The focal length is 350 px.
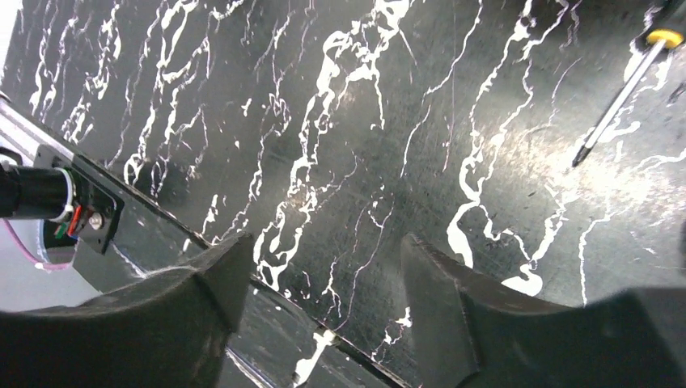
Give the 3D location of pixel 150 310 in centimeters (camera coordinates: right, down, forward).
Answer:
(-3.8, 2.2, 6.8)

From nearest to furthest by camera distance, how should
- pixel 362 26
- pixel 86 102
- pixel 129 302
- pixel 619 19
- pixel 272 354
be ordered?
pixel 129 302 < pixel 619 19 < pixel 362 26 < pixel 272 354 < pixel 86 102

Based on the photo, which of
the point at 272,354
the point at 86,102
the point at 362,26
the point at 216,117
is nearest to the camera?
the point at 362,26

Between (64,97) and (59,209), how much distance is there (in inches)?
6.44

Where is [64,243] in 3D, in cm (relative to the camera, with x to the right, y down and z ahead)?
(-36.1, 6.0, 44.8)

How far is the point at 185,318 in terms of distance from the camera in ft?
0.272

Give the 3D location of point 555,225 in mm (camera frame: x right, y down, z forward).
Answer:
(126, 17, 208)

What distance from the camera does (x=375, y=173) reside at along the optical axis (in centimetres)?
26.0

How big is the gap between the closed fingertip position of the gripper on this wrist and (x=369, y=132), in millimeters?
135

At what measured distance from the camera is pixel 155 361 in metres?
0.069

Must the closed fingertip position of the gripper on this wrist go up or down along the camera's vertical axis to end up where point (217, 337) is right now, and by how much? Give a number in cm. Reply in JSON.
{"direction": "down", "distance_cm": 2.4}

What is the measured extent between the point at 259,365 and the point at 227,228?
124 millimetres

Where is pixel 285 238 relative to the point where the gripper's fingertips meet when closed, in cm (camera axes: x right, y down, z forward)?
(-4.0, 1.6, 14.4)

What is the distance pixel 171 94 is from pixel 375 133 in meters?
0.237

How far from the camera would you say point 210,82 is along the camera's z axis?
340mm

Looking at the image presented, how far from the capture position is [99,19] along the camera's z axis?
43.2 centimetres

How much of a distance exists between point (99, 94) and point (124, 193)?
0.134 m

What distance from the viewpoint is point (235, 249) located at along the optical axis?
12.2 cm

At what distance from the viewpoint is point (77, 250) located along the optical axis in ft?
1.418

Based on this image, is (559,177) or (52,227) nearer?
(559,177)

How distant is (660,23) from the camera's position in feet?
0.603

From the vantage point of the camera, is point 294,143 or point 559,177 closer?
point 559,177

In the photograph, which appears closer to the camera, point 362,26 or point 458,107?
point 458,107

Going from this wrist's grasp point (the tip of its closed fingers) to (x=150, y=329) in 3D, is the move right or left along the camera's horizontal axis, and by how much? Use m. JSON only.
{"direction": "left", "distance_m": 0.030}

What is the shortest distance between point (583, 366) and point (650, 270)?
0.652 ft

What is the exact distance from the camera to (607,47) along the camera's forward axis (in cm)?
20.0

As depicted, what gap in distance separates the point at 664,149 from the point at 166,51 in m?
0.428
